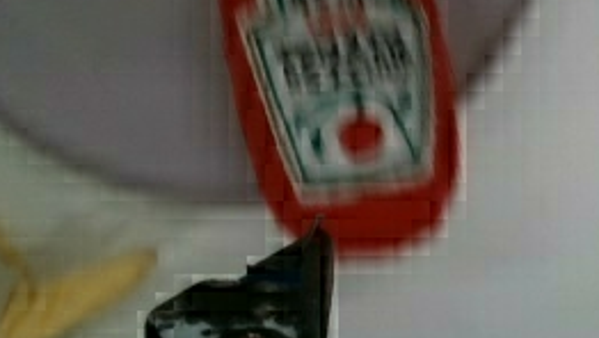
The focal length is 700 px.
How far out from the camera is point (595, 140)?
0.254 meters

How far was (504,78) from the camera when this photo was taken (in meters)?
0.262

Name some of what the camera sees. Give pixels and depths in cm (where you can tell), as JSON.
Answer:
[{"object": "ketchup", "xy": [339, 69]}, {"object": "banana peel", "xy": [53, 309], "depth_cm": 26.8}]

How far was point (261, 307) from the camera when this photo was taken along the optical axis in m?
0.115

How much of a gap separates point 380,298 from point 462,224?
0.041 metres

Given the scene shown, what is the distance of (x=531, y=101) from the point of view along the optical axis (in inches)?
10.19

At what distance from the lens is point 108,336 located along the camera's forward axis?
0.911 feet

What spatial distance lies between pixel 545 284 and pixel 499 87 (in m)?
0.074

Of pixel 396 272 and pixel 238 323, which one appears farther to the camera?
pixel 396 272

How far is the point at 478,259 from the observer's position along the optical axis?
25.6 centimetres

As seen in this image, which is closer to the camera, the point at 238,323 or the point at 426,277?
the point at 238,323

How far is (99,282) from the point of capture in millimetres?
268

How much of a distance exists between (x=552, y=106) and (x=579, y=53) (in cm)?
2.3

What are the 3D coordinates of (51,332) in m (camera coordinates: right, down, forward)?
(-0.089, 0.059, 0.268)

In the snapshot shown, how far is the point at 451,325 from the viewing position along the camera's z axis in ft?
0.834

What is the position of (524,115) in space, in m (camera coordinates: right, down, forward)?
(0.085, -0.020, 0.259)

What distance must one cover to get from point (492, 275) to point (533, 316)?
20 millimetres
